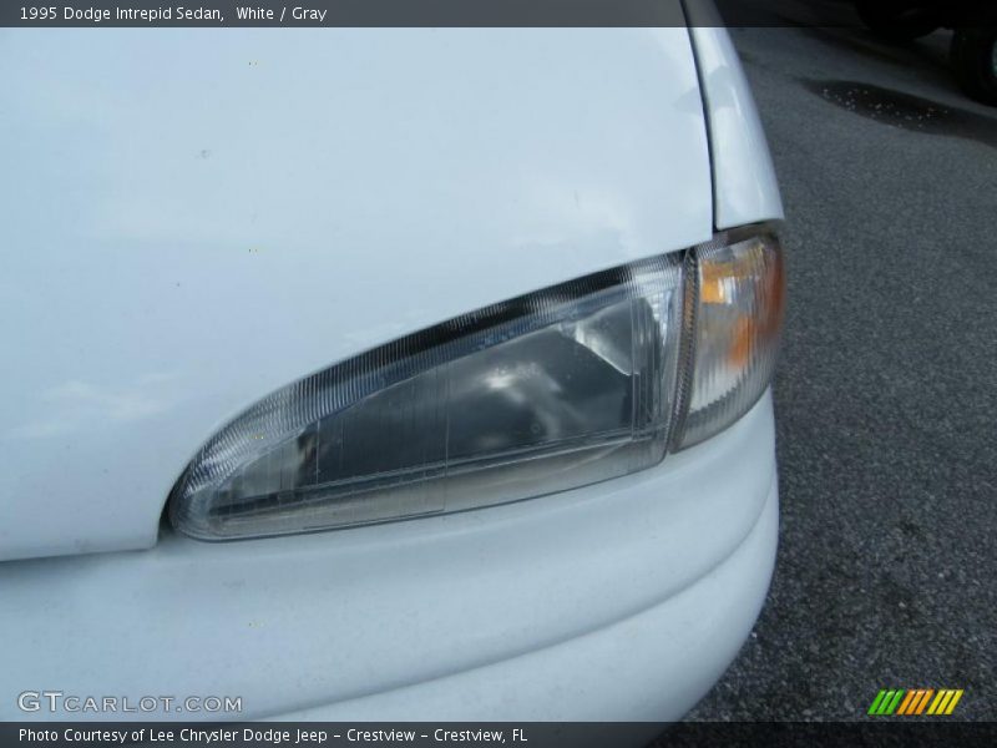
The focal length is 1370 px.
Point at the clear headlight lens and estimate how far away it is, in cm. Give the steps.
Pixel: (499, 399)
Edge pixels: (170, 509), (778, 309)
Size in the image = √((778 − 170)² + (509 − 309)²) = 640 px
Real size ≈ 55.0 cm
Distance = focal length × real size / size in the image = 1370 × 55.0 / 640 = 117.7 cm
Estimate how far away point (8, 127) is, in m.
1.09
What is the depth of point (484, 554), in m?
1.16
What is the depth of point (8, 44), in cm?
113.9
